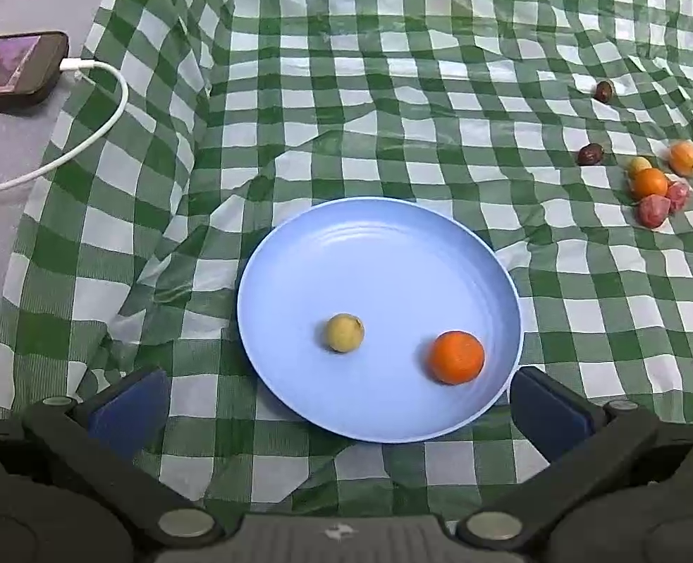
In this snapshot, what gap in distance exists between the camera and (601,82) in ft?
1.87

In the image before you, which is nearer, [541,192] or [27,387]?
[27,387]

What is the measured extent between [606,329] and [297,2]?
1.659 ft

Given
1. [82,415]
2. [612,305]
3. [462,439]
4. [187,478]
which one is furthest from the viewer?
[612,305]

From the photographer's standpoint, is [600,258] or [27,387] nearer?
[27,387]

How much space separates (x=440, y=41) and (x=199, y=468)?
54.4 centimetres

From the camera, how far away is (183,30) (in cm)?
42.9

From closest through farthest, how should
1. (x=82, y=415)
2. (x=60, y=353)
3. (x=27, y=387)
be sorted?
(x=82, y=415) → (x=27, y=387) → (x=60, y=353)

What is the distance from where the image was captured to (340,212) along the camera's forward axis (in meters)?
0.41

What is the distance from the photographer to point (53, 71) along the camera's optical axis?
269 millimetres

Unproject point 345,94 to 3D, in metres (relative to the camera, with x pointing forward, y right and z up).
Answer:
(0.529, -0.001, 0.197)

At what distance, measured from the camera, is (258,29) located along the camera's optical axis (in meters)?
0.58

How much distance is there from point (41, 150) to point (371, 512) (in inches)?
11.40

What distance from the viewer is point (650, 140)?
1.746 ft

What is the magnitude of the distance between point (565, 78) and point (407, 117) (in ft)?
0.79

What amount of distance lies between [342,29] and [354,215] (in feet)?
1.02

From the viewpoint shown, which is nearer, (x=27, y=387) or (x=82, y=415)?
(x=82, y=415)

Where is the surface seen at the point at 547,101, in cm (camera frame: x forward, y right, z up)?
(55.5, 23.6, 20.7)

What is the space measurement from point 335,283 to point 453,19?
418mm

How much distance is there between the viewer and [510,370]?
33.3cm

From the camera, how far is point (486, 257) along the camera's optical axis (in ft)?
1.28

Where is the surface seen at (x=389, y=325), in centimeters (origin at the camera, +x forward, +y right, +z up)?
(37.2, 3.0, -3.1)

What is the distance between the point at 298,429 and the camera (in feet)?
1.04
